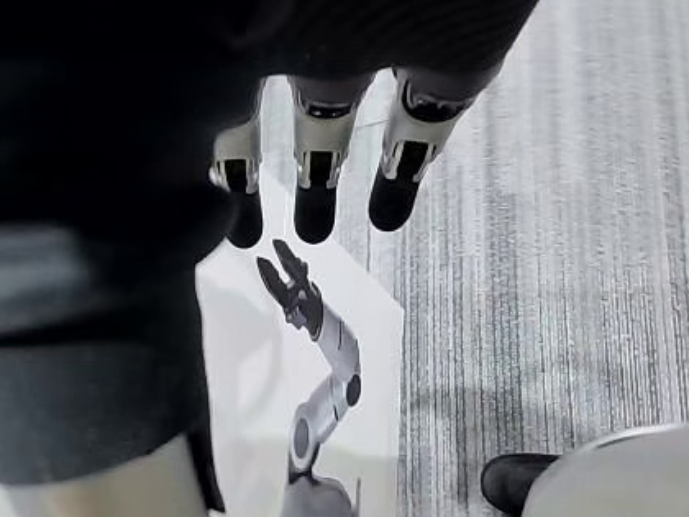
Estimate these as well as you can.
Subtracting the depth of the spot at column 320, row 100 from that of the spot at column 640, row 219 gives 392 mm.
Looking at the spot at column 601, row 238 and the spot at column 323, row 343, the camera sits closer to the spot at column 323, row 343.
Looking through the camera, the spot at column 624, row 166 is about 537 mm away.
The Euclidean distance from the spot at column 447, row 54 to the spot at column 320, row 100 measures 49 mm.
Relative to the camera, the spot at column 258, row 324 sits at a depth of 231 mm.
